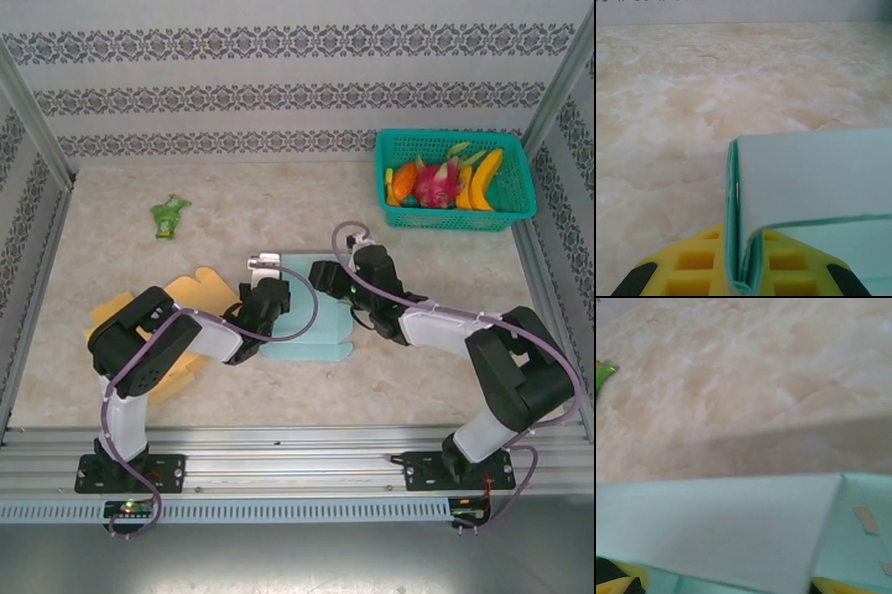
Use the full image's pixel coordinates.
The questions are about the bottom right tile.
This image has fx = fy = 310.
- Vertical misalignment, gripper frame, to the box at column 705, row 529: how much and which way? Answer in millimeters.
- 16 mm up
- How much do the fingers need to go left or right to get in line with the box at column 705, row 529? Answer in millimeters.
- 5 mm to the left
